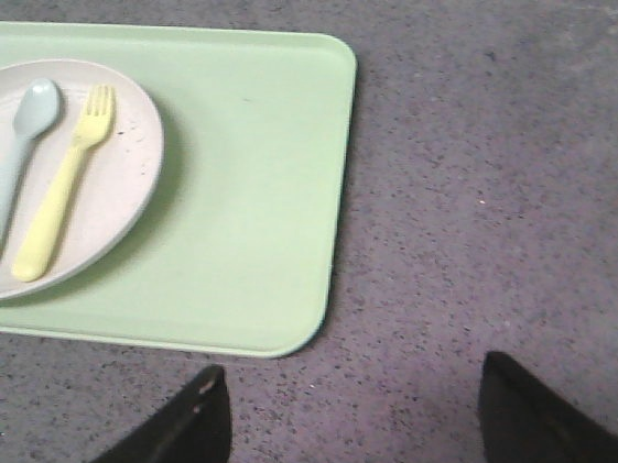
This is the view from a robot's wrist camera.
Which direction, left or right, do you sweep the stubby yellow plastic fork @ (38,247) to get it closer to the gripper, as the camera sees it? Right
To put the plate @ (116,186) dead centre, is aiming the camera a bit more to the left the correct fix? Yes
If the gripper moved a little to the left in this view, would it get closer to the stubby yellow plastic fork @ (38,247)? Yes
